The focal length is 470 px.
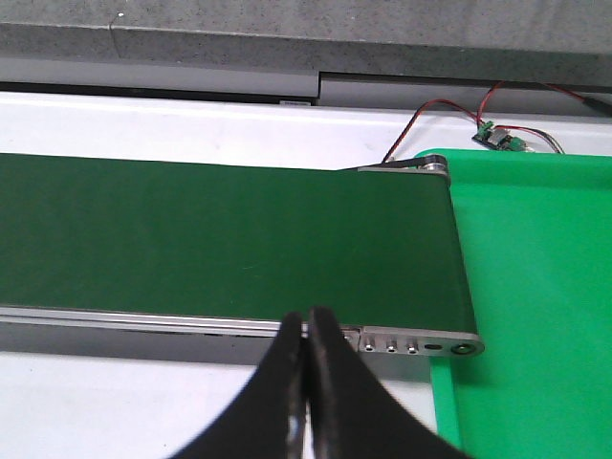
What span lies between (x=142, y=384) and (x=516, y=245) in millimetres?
342

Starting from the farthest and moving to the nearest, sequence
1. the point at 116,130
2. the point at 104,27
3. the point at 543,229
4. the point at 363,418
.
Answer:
the point at 116,130, the point at 104,27, the point at 543,229, the point at 363,418

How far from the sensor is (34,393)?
34.5 cm

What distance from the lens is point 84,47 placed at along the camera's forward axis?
1.704 feet

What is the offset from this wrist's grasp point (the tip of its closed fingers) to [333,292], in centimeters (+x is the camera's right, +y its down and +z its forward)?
(1.8, 1.9, 21.1)

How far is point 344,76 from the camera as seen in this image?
55.3 centimetres

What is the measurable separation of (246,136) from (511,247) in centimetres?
30.1

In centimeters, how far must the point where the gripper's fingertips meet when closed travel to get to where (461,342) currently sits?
22.0

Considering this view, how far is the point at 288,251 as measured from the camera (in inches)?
13.78

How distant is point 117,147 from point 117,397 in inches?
11.05

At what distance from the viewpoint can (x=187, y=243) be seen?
352 millimetres

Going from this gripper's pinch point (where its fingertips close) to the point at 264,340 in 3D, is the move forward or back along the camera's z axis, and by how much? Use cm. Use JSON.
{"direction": "forward", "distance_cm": 20.9}

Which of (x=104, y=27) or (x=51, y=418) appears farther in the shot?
(x=104, y=27)

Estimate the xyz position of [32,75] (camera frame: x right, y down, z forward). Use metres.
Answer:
(-0.317, -0.168, 0.557)

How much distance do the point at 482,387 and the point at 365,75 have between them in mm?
362

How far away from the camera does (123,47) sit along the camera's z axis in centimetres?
51.8

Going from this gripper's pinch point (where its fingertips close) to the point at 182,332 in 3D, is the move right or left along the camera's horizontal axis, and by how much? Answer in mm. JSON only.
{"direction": "left", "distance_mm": 85}

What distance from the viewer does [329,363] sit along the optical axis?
0.281 feet

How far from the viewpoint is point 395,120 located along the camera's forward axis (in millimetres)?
561

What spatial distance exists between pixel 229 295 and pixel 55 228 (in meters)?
0.15

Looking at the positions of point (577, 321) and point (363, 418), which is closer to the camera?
point (363, 418)

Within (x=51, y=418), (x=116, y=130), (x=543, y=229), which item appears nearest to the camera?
(x=51, y=418)

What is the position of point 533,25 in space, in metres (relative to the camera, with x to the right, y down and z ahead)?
(0.256, -0.215, 0.529)

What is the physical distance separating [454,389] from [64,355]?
0.951 ft

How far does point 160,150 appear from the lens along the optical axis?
0.52 metres

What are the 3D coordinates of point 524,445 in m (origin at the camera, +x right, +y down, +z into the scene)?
(0.151, 0.154, 0.324)
